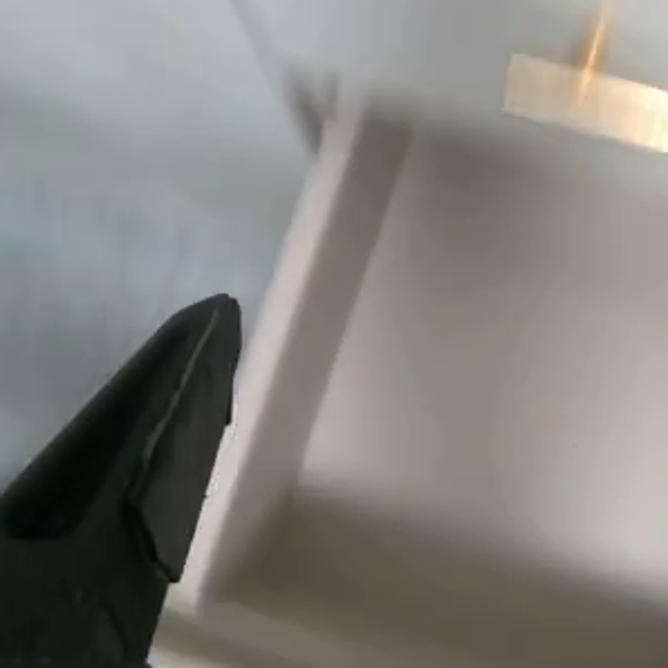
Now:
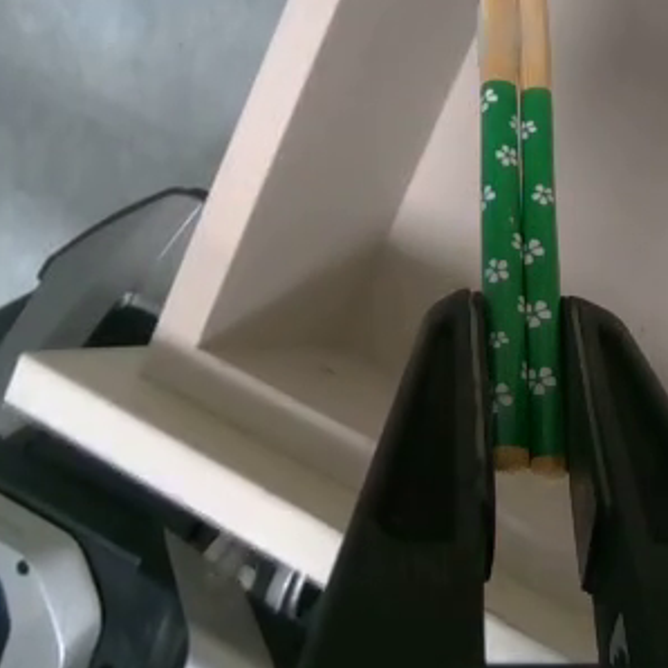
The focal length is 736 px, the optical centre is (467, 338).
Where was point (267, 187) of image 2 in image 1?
[239, 491]
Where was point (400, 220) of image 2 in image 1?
[311, 476]
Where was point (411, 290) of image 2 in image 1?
[326, 527]
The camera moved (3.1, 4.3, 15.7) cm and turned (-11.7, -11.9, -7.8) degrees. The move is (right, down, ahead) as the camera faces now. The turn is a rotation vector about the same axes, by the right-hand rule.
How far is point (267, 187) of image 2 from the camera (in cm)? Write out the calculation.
Same point in image 1: (239, 491)
Lens distortion: small
Corrected for the turn = (239, 491) rotated by (11.7, 11.9, 7.8) degrees = (394, 315)
Shift in y = 315 - 187 = 128 px
Pixels from centre = 315 - 338 = -23 px
Depth = (focal length * move down - pixels from centre * move ahead) / shift = (736 * 4.3 - (-23) * 15.7) / 128 = (3164.8 - (-361.1)) / 128 = 3525.9 / 128 = 27.5 cm
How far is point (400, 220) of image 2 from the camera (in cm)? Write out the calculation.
Same point in image 1: (311, 476)
Lens distortion: small
Corrected for the turn = (311, 476) rotated by (11.7, 11.9, 7.8) degrees = (461, 311)
Shift in y = 311 - 220 = 91 px
Pixels from centre = 311 - 338 = -27 px
Depth = (focal length * move down - pixels from centre * move ahead) / shift = (736 * 4.3 - (-27) * 15.7) / 91 = (3164.8 - (-423.9)) / 91 = 3588.7 / 91 = 39.4 cm
